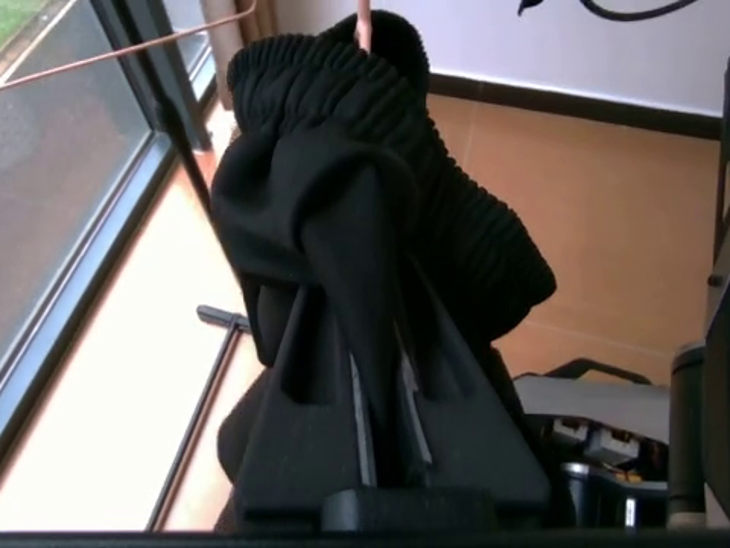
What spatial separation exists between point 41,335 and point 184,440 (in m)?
0.52

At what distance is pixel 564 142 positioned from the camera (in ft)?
5.59

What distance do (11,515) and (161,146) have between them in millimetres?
1144

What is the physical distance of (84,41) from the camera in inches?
49.66

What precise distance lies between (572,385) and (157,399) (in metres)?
1.01

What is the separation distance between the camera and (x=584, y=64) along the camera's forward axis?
5.131 ft

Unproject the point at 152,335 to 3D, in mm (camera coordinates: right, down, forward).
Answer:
(-600, 175, 1357)

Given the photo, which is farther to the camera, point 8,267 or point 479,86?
point 479,86

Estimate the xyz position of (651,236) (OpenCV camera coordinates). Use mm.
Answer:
(839, -109, 1520)

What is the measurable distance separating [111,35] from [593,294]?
149.8 cm

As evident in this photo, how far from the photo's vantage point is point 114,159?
152.0 centimetres

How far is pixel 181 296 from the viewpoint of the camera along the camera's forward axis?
141.9cm

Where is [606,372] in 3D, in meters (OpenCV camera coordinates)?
(0.513, 0.211, 1.099)

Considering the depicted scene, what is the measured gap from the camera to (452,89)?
5.723 ft

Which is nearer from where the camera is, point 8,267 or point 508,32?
point 8,267

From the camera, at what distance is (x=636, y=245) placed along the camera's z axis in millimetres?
1506

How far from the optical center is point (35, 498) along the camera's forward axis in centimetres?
115.0

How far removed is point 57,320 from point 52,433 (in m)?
0.31

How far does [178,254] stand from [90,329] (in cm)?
33.2

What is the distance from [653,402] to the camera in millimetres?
1007
